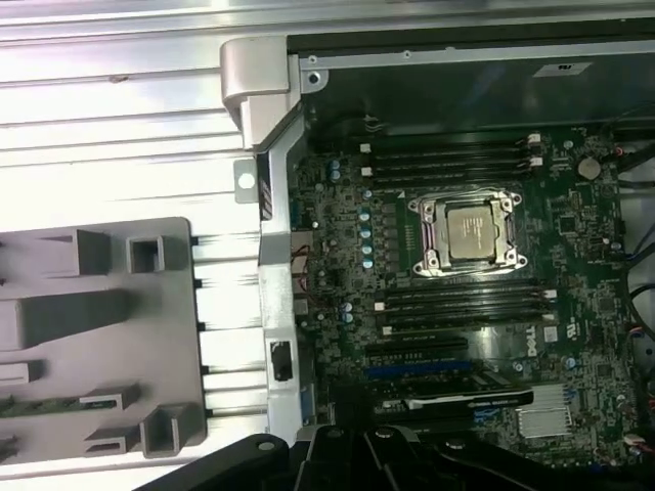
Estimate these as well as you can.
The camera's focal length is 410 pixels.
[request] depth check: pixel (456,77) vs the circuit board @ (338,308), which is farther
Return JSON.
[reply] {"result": "circuit board @ (338,308)"}
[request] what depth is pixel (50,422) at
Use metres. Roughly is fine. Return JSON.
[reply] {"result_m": 0.36}
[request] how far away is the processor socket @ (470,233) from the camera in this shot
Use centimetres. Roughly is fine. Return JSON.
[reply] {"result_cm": 35}
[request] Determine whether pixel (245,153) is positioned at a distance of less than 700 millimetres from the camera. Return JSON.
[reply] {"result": true}
